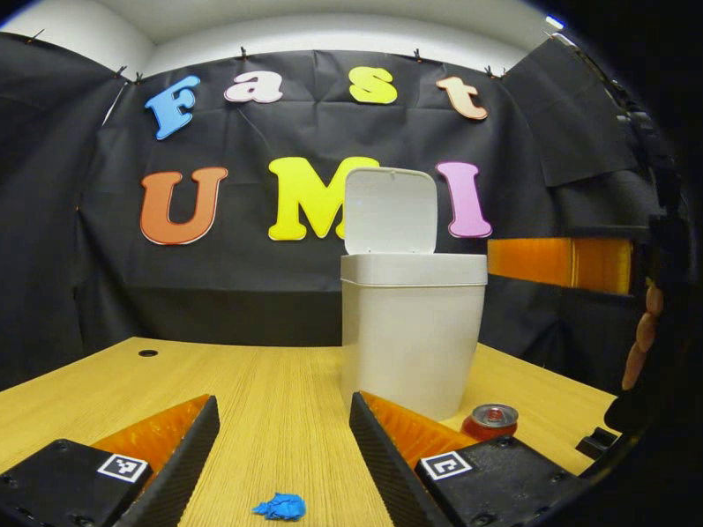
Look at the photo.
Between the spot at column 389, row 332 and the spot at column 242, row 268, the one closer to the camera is the spot at column 389, row 332.
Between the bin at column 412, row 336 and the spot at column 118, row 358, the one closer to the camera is the bin at column 412, row 336.
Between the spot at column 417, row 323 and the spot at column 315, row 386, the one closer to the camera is the spot at column 417, row 323.
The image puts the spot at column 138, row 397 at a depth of 30.7 cm.
